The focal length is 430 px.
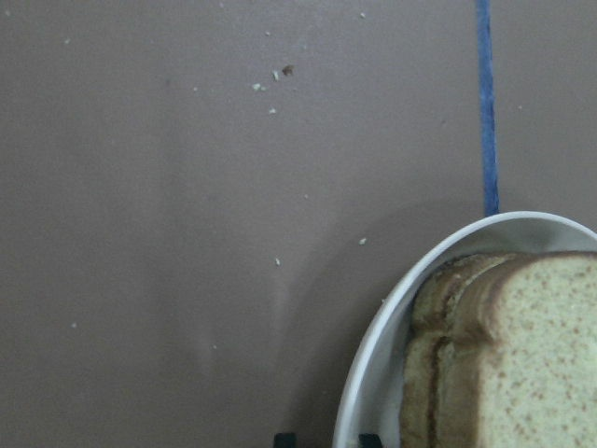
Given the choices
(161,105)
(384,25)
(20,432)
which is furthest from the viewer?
(384,25)

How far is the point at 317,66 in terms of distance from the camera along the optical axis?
7.39 inches

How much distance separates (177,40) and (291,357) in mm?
129

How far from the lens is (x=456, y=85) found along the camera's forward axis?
21.8cm

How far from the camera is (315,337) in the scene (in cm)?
17.4

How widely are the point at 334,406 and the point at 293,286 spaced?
5.1 cm

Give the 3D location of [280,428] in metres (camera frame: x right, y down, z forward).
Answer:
(-0.007, 0.077, 0.164)

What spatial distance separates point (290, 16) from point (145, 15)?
6.0cm

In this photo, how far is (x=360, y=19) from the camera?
0.199 meters

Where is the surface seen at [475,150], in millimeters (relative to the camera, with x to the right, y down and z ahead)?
(89, -38, 218)

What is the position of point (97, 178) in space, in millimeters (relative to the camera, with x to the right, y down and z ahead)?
(-69, -16, 149)

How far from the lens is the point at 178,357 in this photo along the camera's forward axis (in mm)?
153

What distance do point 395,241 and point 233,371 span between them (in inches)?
3.49

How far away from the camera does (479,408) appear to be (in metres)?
0.134

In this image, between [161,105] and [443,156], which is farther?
[443,156]

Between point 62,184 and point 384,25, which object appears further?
point 384,25

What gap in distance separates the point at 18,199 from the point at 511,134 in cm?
22.6

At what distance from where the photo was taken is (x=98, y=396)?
0.142 m

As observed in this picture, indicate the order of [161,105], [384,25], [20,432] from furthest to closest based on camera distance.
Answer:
[384,25] → [161,105] → [20,432]

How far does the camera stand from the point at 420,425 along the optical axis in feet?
0.521

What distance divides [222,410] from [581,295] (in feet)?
0.437

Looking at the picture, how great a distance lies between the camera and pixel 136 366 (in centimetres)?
14.8
